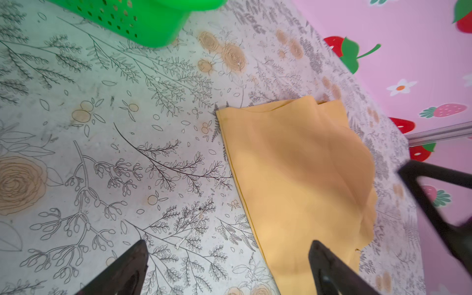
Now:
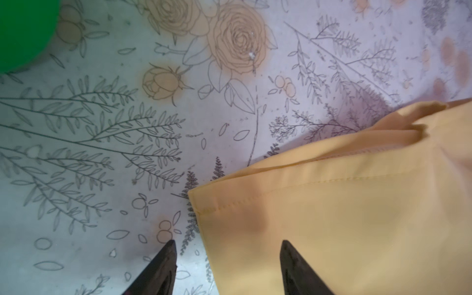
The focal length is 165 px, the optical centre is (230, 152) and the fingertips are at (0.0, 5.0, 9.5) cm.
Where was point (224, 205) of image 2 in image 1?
[232, 118]
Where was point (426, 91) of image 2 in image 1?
[319, 97]
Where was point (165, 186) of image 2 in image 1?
[205, 107]
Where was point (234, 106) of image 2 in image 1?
[233, 82]
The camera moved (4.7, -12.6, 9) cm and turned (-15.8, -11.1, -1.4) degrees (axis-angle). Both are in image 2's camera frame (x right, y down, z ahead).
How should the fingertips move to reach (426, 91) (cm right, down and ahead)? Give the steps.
Match in image 1: (319, 97)
Lens distortion: small, but non-square pixels can throw off triangulation
Depth: about 17.0 cm
Right of the camera: about 20.2 cm
Down from the camera: about -5.9 cm
From the fingertips = (right, down, depth) - fingertips = (20.2, -5.9, 17.0) - (0.0, 5.0, 9.5) = (20.2, -10.9, 7.5) cm
Between the fingers? no
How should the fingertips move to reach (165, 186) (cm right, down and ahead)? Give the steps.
Match in image 1: (205, 107)
Lens distortion: small
Without the rotation = (205, 107) rotated by (15.8, 11.1, 1.4) degrees = (238, 53)
Parallax in y = 53 - 186 = -133 px
Pixels from centre = 53 - 152 = -99 px
Depth = (focal length * move down - pixels from centre * move ahead) / parallax = (165 * (-12.6) - (-99) * 9) / (-133) = (-2079 - (-891)) / (-133) = -1188 / (-133) = 8.9 cm
Right of the camera = (x - centre x) * depth / focal length = (165 - 230) * 8.9 / 165 = -3.5 cm
Down from the camera = (y - centre y) * depth / focal length = (186 - 152) * 8.9 / 165 = 1.8 cm
From the fingertips = (right, down, depth) - fingertips = (-3.5, 1.8, 8.9) - (0.0, 5.0, 9.5) = (-3.5, -3.2, -0.6) cm
Between the fingers? no
